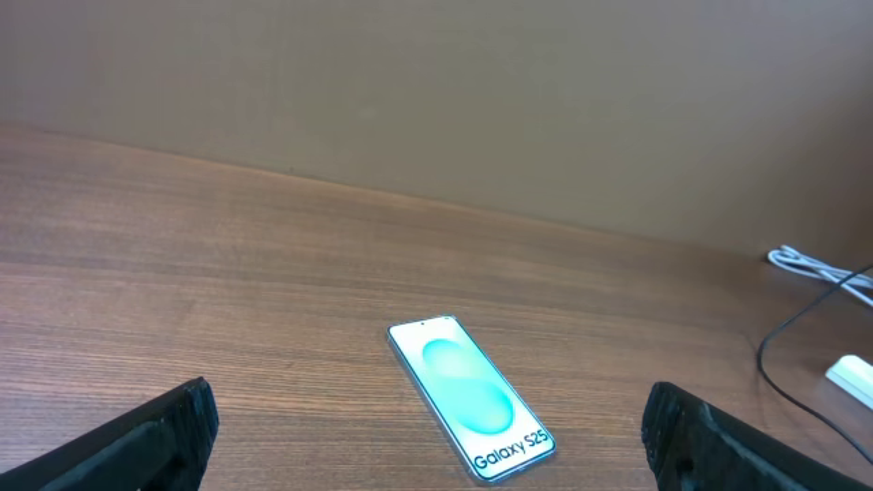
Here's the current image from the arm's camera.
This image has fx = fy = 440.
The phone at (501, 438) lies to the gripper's right.
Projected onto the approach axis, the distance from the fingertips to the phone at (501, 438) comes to 5.7 in.
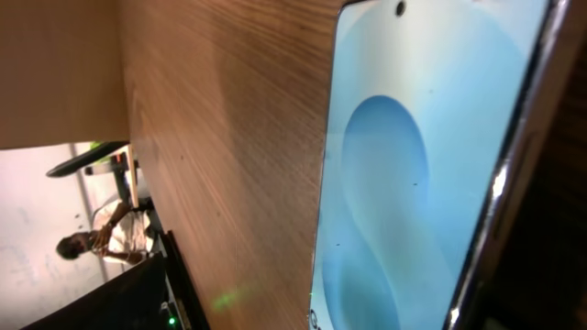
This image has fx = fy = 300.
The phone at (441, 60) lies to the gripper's right.
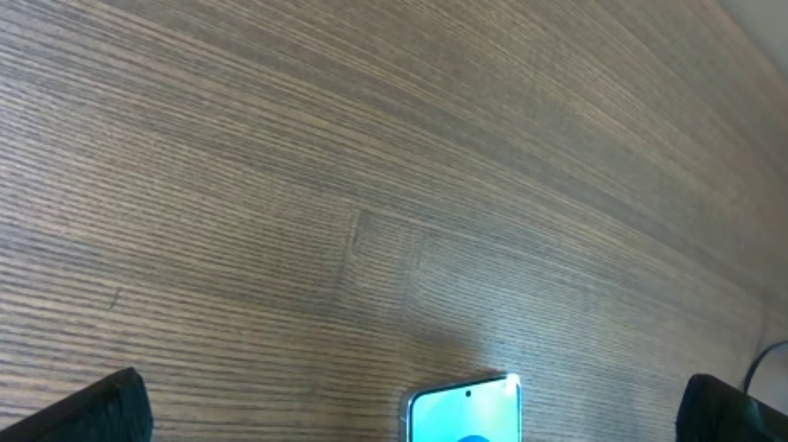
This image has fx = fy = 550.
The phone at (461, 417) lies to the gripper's right.
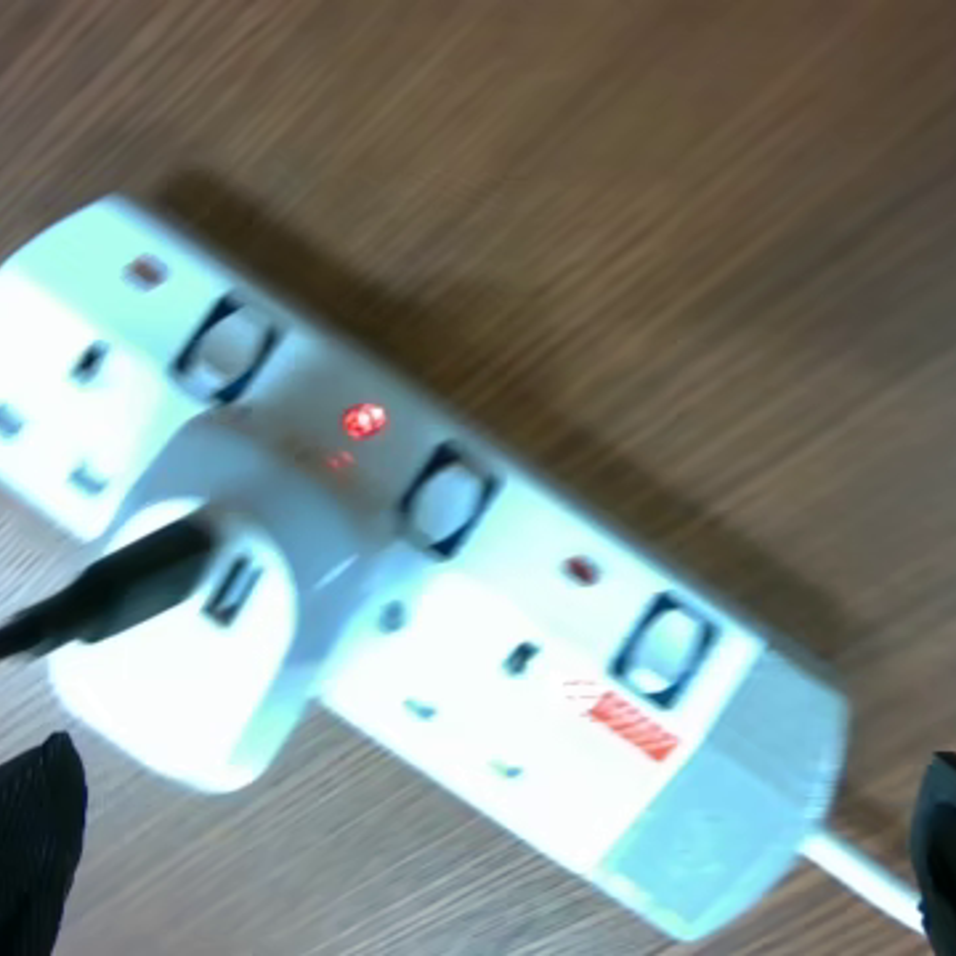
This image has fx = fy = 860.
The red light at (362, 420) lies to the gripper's left.
